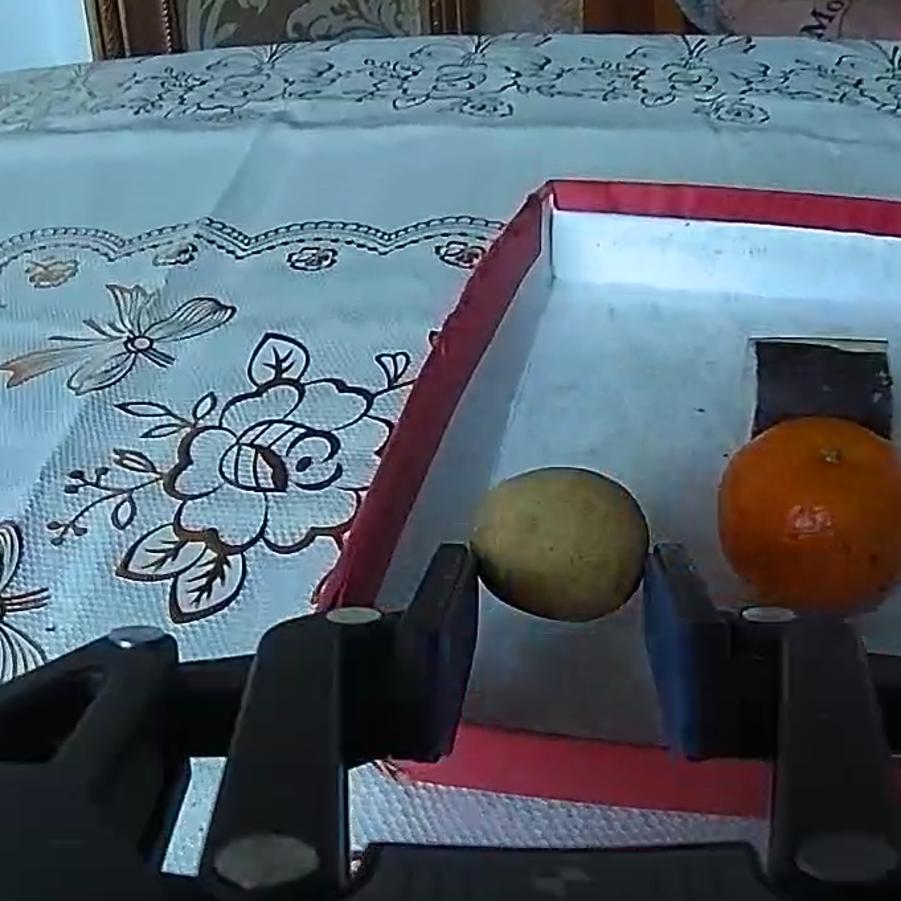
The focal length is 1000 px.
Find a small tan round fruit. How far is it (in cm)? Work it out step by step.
Position in the image: (557, 535)
Edges: (541, 617), (576, 469)
Apparent span = sqrt((576 - 541)**2 + (617 - 469)**2) = 152 px
Actual span ~ 2.4 cm
Depth = focal length * actual span / apparent span = 1000 * 2.4 / 152 = 15.8 cm
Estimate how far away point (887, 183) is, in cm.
39.1
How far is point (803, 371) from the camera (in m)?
0.220
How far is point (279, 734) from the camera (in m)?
0.076
